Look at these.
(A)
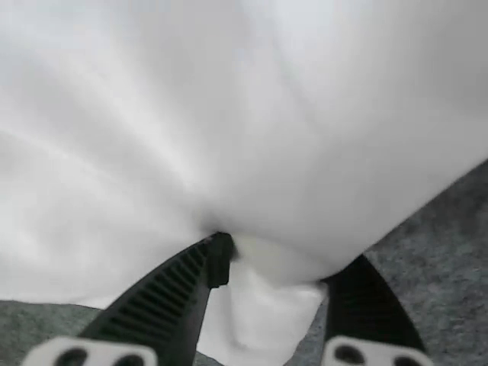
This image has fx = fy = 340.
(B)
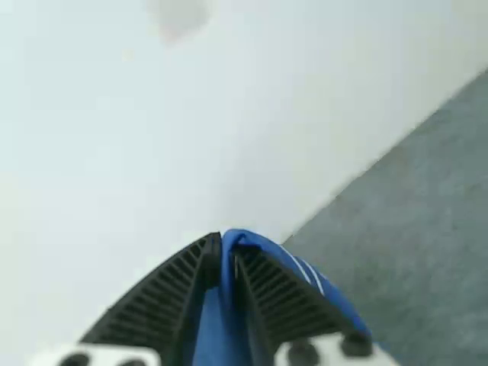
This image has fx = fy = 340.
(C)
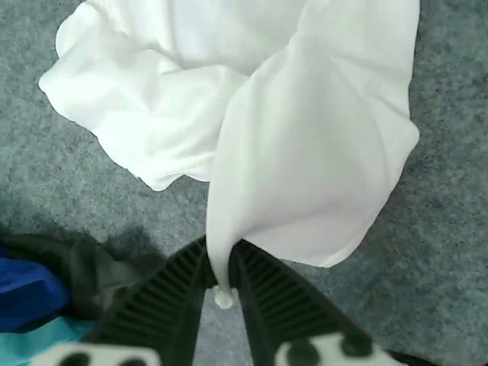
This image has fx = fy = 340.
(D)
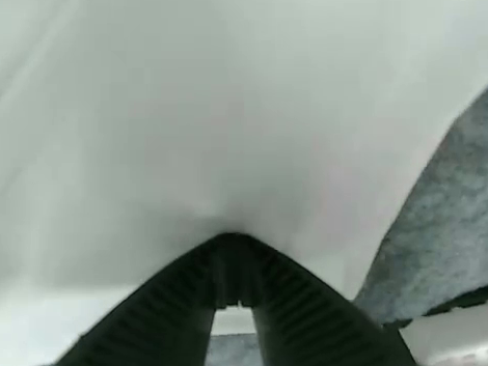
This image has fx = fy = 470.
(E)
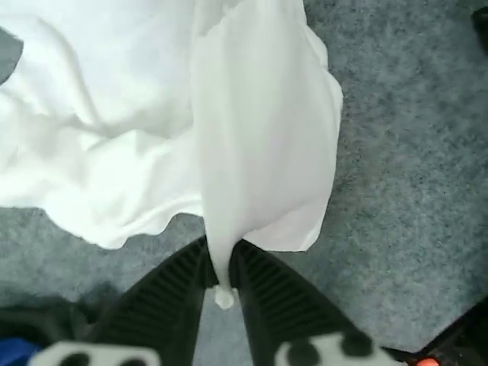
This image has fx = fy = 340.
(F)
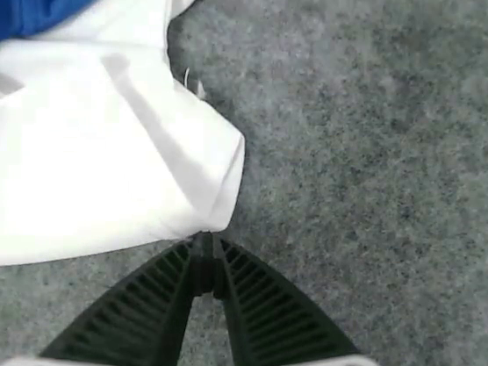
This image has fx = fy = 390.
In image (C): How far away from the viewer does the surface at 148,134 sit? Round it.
approx. 0.21 meters

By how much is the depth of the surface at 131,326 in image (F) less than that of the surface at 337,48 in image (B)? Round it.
0.41 meters

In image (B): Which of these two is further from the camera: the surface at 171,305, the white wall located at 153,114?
the white wall located at 153,114

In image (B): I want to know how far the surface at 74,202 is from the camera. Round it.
approx. 0.43 meters

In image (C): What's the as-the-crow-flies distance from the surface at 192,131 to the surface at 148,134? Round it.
approx. 0.03 meters

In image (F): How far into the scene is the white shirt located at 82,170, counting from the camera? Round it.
approx. 0.13 meters

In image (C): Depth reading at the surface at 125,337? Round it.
approx. 0.08 meters

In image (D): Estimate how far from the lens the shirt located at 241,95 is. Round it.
approx. 0.09 meters

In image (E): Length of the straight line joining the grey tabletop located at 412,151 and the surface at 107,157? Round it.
approx. 0.20 meters

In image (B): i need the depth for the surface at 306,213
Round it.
approx. 0.59 meters

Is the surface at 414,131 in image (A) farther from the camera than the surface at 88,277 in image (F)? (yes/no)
no

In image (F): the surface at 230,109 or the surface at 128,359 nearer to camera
the surface at 128,359

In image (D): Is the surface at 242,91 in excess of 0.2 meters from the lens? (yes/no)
no

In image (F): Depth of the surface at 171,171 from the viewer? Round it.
approx. 0.13 meters

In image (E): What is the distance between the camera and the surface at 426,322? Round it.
approx. 0.25 meters

